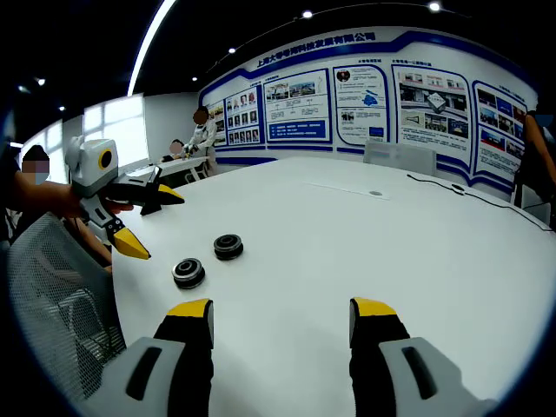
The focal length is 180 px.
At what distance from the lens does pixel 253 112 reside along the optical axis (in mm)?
2810

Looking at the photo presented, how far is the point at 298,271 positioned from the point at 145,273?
22.6cm

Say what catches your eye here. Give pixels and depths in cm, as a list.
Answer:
- wheels [188, 274]: 19.2 cm

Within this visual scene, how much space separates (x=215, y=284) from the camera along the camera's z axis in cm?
20.1

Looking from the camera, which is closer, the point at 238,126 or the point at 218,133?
the point at 238,126

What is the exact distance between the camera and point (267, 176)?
71.6 centimetres

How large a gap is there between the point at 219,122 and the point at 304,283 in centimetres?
413.1

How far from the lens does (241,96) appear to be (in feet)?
9.258

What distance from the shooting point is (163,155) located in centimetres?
349.9

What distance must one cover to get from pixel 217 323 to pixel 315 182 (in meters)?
0.531

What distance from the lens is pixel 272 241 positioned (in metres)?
0.285

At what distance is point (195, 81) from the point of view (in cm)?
318.5

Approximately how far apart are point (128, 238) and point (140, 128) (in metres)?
4.494

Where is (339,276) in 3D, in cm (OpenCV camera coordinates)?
(6.9, 7.4, 20.4)

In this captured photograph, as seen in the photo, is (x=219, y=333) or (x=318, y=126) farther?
(x=318, y=126)

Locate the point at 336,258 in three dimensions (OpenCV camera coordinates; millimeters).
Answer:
(75, 59, 237)

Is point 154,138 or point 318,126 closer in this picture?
point 318,126

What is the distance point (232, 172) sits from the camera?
34.03 inches
